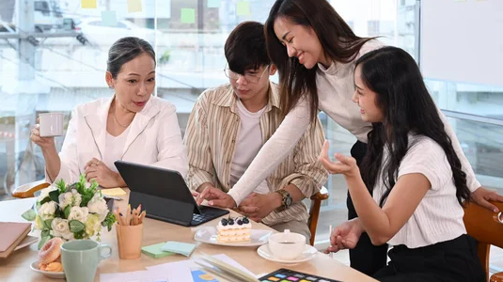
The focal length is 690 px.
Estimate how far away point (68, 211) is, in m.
1.742
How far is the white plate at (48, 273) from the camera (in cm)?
167.0
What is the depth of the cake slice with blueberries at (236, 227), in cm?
192.4
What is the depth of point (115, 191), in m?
2.539
